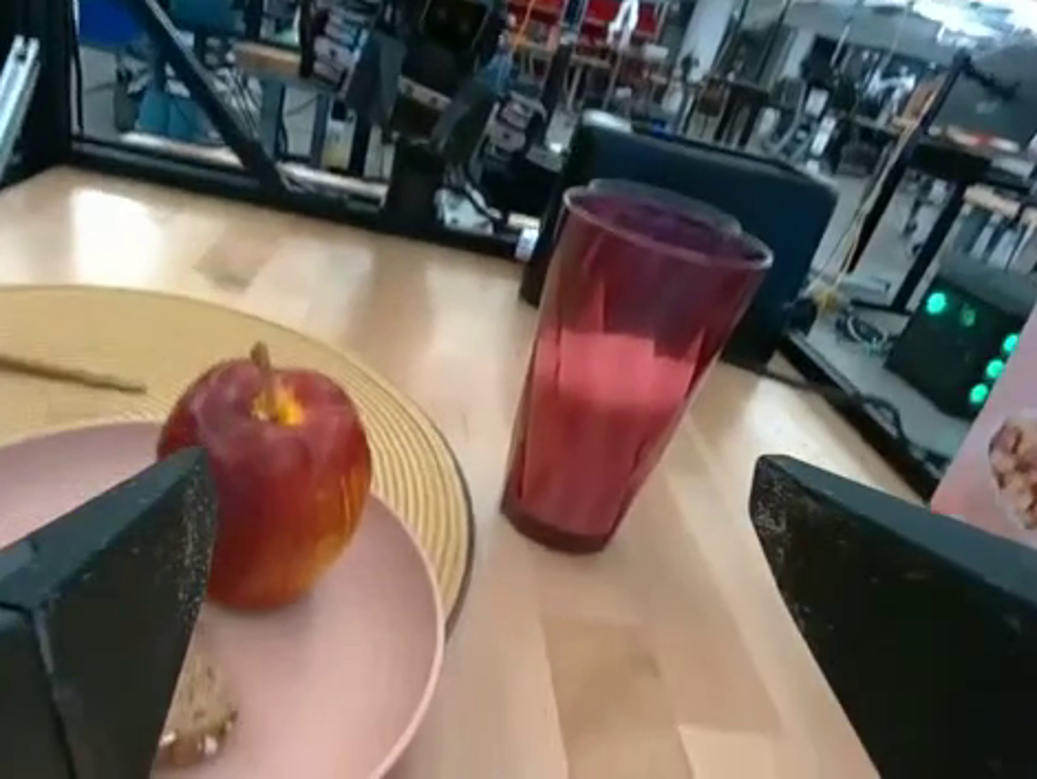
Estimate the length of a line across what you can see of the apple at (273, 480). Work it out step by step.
Physical size ≈ 8.5 cm
Edge pixels: (232, 360), (310, 585)
Size in pixels = sqrt((310 - 232)^2 + (585 - 360)^2) = 238 px
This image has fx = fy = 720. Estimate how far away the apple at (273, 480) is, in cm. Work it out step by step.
Distance = focal length * physical size / size in pixels = 720 * 8.5 / 238 = 25.7 cm
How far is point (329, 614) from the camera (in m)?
0.274
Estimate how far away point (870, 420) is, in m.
0.547
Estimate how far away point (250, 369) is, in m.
0.253
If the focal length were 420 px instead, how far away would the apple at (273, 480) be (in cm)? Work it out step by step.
Distance = focal length * physical size / size in pixels = 420 * 8.5 / 238 = 15.0 cm
